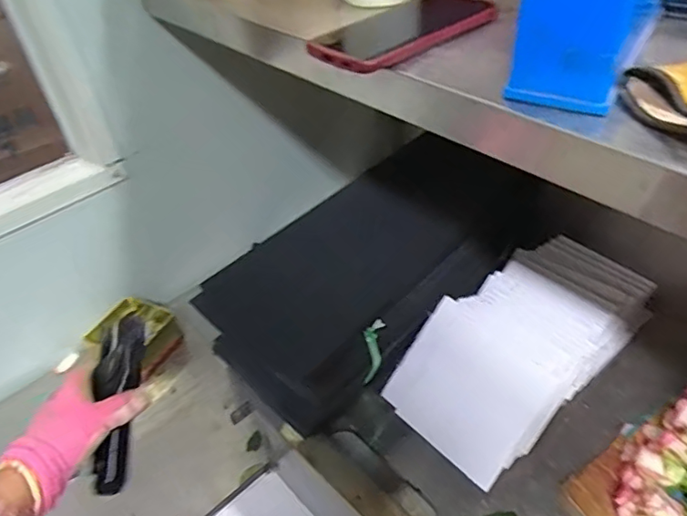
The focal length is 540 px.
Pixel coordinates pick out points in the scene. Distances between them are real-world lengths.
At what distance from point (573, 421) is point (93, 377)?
0.611 meters

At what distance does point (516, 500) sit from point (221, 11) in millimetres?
678

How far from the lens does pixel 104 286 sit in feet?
2.826

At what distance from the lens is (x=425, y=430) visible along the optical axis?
746mm

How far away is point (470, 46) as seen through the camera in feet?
1.445

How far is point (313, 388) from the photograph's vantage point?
0.671m

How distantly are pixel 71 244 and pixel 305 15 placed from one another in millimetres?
466

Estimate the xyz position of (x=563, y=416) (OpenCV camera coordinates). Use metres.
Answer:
(0.303, 0.218, 0.747)

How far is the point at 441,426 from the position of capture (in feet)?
2.406

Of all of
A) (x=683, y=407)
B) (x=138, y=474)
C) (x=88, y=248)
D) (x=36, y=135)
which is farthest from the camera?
(x=36, y=135)

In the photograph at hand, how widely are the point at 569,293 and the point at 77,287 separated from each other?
2.388ft

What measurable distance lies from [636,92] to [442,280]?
46.4cm

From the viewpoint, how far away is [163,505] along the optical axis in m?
0.698

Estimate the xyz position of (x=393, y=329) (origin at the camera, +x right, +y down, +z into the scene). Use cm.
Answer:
(6.8, 9.8, 73.9)

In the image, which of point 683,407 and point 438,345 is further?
point 438,345

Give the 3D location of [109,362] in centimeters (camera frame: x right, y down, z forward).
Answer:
(-24.5, 10.9, 56.7)

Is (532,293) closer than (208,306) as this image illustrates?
No

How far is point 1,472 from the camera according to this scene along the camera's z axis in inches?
17.47

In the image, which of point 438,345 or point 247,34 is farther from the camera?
point 438,345

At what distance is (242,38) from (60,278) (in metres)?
0.443

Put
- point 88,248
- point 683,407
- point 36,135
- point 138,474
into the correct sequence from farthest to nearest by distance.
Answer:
point 36,135 → point 88,248 → point 138,474 → point 683,407

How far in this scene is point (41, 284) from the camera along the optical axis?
2.569ft

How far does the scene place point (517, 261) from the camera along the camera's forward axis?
82.8cm
